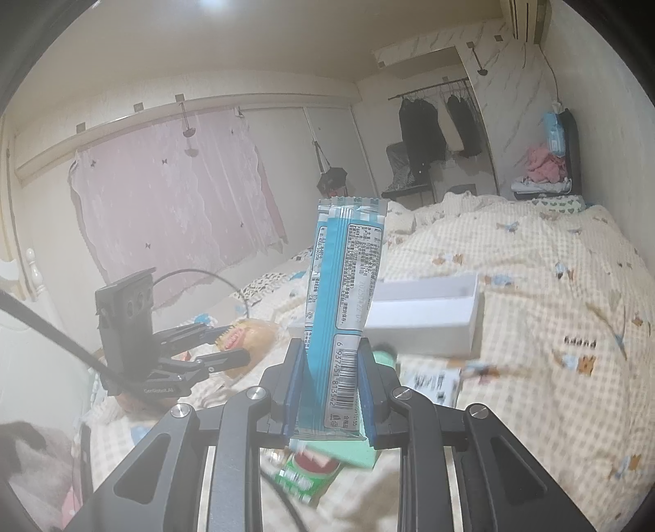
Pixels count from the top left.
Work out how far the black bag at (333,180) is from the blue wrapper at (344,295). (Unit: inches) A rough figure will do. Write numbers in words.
ninety inches
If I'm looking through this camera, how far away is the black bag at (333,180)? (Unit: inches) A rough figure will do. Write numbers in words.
eighty-seven inches
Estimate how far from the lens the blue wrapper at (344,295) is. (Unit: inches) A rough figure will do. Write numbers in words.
five inches
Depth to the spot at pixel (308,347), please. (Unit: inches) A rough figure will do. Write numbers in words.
five inches
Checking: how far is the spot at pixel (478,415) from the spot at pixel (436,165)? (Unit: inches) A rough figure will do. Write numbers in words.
one hundred eleven inches
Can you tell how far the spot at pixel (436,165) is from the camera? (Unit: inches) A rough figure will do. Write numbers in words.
ninety-two inches
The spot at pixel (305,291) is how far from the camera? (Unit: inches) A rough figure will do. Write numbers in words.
twenty-nine inches
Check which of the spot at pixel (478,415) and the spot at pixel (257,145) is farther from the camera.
the spot at pixel (257,145)
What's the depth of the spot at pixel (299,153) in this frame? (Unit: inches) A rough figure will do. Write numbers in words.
eighty-two inches
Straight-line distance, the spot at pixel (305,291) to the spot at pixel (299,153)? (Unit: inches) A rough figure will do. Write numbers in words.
seventy-one inches
